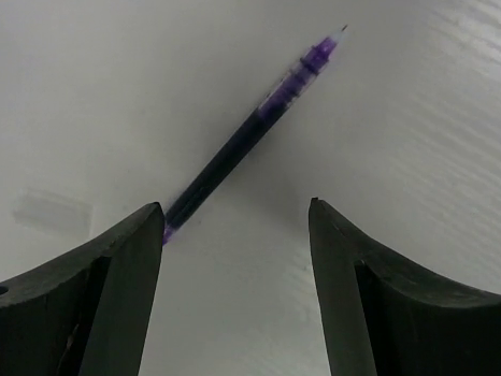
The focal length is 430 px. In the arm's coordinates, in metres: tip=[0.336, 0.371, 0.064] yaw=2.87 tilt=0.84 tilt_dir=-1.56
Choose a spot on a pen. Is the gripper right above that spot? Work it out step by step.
Pen: at (302, 74)
Where the gripper would land: (261, 194)
Error right in the picture ≈ 0.020 m
Error up in the picture ≈ 0.049 m
Picture right, in the arm's axes = (cos(yaw), sin(yaw)) = (cos(2.87), sin(2.87)) = (-0.963, 0.268)
Picture up, in the arm's axes = (-sin(yaw), cos(yaw)) = (-0.268, -0.963)
Move = error right × picture right + error up × picture up = 0.020 × (-0.963, 0.268) + 0.049 × (-0.268, -0.963) = (-0.032, -0.042) m
New position = tip + move = (0.336, 0.371) + (-0.032, -0.042) = (0.304, 0.329) m
Length of the move = √((-0.032)² + (-0.042)²) = 0.053 m
Lined up (within 0.02 m)? 0.053 ≥ 0.02, so no
